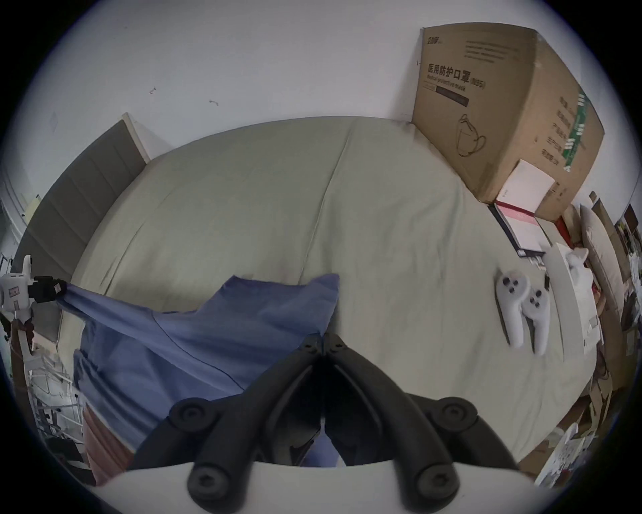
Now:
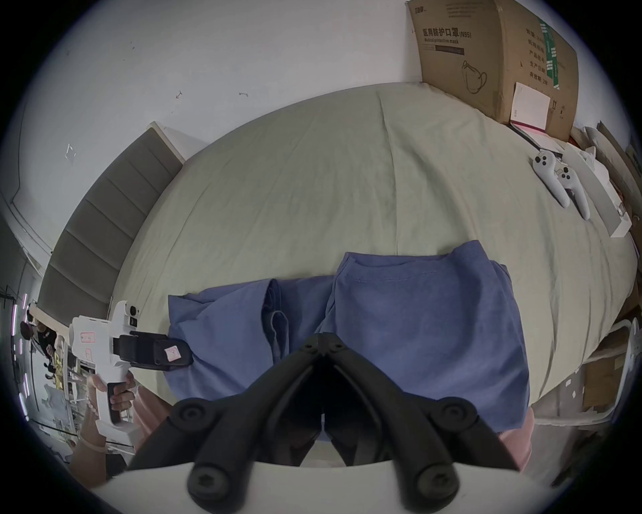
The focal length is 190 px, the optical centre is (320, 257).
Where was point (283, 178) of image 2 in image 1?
[194, 258]
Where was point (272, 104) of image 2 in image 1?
[241, 119]
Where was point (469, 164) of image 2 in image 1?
[401, 292]
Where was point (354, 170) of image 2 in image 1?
[255, 277]
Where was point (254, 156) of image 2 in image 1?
[189, 200]
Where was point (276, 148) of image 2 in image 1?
[208, 198]
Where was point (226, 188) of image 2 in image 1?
[154, 240]
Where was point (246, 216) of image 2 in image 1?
[158, 295]
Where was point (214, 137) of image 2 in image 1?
[180, 141]
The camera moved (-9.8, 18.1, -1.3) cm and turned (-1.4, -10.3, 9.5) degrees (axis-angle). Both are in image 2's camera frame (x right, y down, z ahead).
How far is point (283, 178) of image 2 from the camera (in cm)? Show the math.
Match in image 1: (194, 258)
Lens distortion: too large to triangulate
Depth by eye ≈ 34.9 cm
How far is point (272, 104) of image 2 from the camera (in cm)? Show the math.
Match in image 1: (241, 119)
Lens distortion: too large to triangulate
Depth by eye ≈ 76.0 cm
